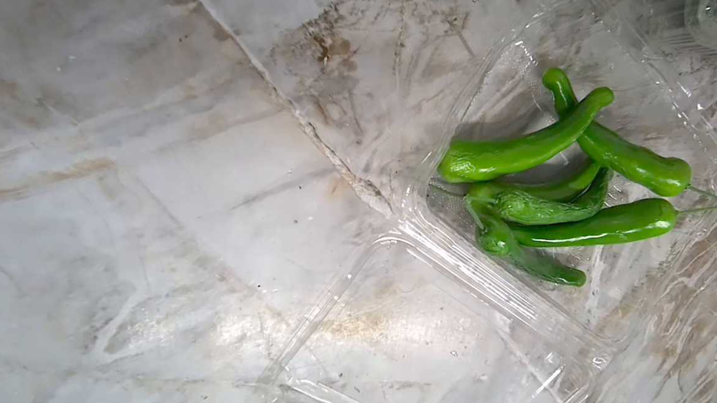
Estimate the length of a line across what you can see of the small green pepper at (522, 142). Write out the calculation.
Physical span ≈ 9.8 cm
Opposite edges: (439, 173), (594, 117)
Span in the image = √((594 − 439)² + (173 − 117)²) = 165 px
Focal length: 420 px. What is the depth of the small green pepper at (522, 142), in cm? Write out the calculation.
Depth = focal length × physical span ÷ span in the image = 420 × 9.8 ÷ 165 = 24.9 cm
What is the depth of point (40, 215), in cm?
20.0
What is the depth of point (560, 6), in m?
0.250
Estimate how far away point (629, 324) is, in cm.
31.9
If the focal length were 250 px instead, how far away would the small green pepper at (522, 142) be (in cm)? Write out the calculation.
Depth = focal length × physical span ÷ span in the image = 250 × 9.8 ÷ 165 = 14.8 cm
